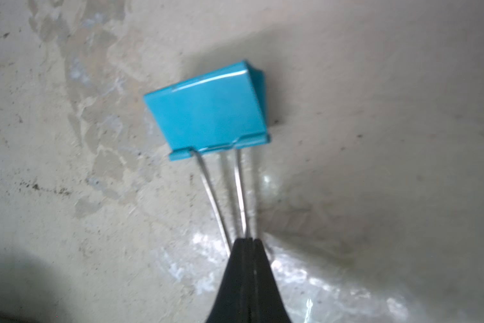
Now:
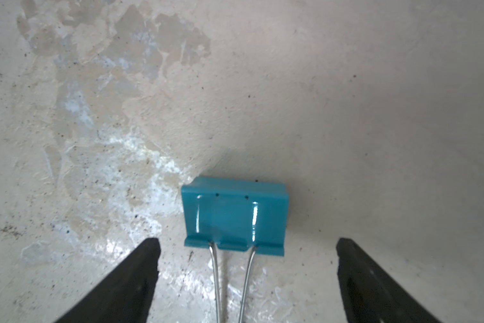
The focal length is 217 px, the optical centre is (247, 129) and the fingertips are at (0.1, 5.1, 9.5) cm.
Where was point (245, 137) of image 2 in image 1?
[211, 37]
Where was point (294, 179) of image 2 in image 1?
[273, 62]
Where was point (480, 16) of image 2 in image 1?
out of view
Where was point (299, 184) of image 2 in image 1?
[280, 65]
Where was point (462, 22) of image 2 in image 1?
out of view
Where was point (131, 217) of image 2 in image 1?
[136, 156]
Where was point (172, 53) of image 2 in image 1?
out of view
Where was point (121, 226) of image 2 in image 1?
[131, 166]
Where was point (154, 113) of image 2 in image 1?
[130, 51]
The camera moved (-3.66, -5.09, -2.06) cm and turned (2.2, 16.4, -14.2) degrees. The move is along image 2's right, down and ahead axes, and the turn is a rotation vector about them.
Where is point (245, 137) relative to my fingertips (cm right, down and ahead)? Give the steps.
Match in image 1: (211, 37)
Lens distortion: small
Without the rotation = (211, 37) rotated by (-2.2, -16.4, 14.2) degrees = (169, 26)
Disparity in y = 26 - 137 = -111 px
Pixels from centre = 26 - 129 = -103 px
Depth = (focal length * move down - pixels from centre * move ahead) / disparity = (217 * (-5.09) - (-103) * (-2.06)) / (-111) = (-1104.53 - 212.18) / (-111) = -1316.71 / (-111) = 11.9 cm
Right of the camera = (x - centre x) * depth / focal length = (245 - 247) * 11.9 / 217 = -0.1 cm
Down from the camera = (y - centre y) * depth / focal length = (137 - 129) * 11.9 / 217 = 0.4 cm
From the fingertips = (right, down, depth) - fingertips = (-0.1, 0.4, 11.9) - (0.1, 5.1, 9.5) = (-0.2, -4.7, 2.4) cm
Would the fingertips close on that exact spot? no
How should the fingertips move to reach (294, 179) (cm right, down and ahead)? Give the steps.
Match in image 1: (273, 62)
Lens distortion: small
Without the rotation = (273, 62) rotated by (-2.2, -16.4, 14.2) degrees = (226, 72)
Disparity in y = 72 - 179 = -107 px
Pixels from centre = 72 - 129 = -57 px
Depth = (focal length * move down - pixels from centre * move ahead) / disparity = (217 * (-5.09) - (-57) * (-2.06)) / (-107) = (-1104.53 - 117.42) / (-107) = -1221.95 / (-107) = 11.4 cm
Right of the camera ≈ 2.4 cm
Down from the camera ≈ 2.4 cm
From the fingertips = (right, down, depth) - fingertips = (2.4, 2.4, 11.4) - (0.1, 5.1, 9.5) = (2.3, -2.7, 1.9) cm
Would the fingertips close on that exact spot? no
